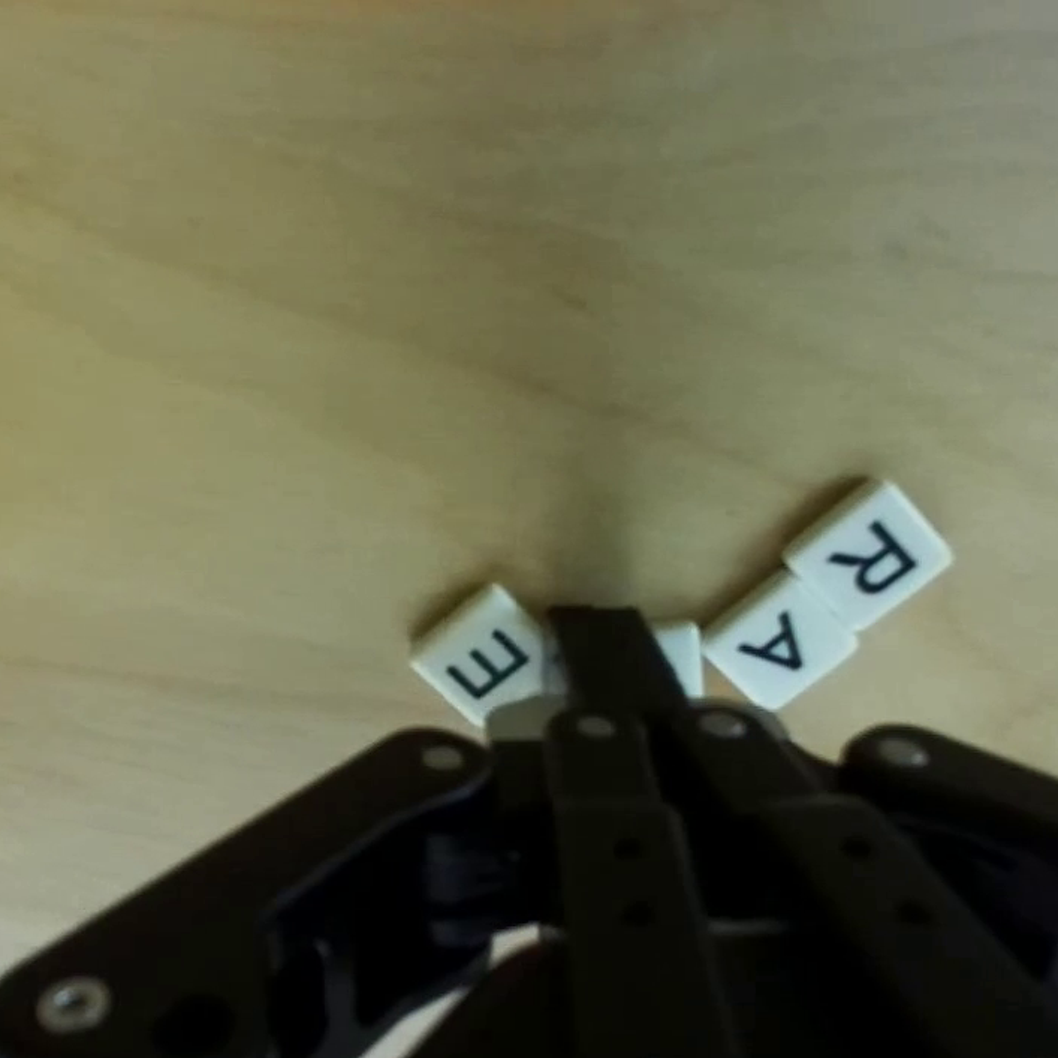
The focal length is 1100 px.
Operator: the tile located at (871, 555), width
A rough figure will do.
Robot: 2 cm
Operator: distance from camera to the tile located at (871, 555)? A rough figure will do.
Robot: 17 cm
